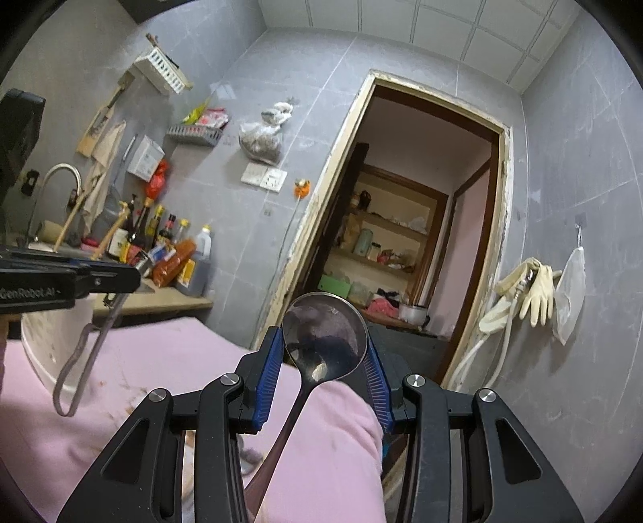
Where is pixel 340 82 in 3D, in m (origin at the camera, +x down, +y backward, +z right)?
(-0.858, -0.899, 0.101)

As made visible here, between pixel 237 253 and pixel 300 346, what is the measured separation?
819 millimetres

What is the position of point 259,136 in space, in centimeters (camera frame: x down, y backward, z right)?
(-48.8, -80.5, -22.2)

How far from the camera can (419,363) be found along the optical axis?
3.686 feet

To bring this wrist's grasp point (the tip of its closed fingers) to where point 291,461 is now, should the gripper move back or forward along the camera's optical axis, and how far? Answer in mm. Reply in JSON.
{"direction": "forward", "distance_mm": 106}

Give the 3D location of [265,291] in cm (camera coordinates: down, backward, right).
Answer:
(7.9, -84.9, -18.7)

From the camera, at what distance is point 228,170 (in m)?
0.902

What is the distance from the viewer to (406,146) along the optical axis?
192.1cm

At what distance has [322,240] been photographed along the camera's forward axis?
1.688m

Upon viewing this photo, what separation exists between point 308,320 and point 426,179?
236.1 centimetres

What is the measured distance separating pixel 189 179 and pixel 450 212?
6.508 feet

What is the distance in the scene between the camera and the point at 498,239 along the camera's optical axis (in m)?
0.783

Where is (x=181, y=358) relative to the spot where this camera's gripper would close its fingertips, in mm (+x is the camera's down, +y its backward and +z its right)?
(123, -242, -246)

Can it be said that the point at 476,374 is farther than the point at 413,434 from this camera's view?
Yes

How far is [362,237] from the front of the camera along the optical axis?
84.65 inches

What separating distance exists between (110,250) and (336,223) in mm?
1447

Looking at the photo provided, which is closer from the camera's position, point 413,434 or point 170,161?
point 413,434

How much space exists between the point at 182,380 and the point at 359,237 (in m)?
1.988

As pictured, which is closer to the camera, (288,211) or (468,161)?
(288,211)

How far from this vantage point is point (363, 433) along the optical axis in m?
0.327

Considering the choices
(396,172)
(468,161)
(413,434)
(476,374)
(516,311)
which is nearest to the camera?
(413,434)

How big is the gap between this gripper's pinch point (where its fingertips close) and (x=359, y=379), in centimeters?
113.1

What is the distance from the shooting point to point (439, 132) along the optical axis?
5.025 ft

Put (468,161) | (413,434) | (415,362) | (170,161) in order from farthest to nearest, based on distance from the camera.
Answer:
(468,161)
(415,362)
(170,161)
(413,434)

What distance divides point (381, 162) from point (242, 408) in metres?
2.394

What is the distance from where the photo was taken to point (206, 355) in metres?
0.426

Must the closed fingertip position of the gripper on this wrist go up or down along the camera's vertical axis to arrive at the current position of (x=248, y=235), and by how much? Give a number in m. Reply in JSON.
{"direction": "up", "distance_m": 0.159}
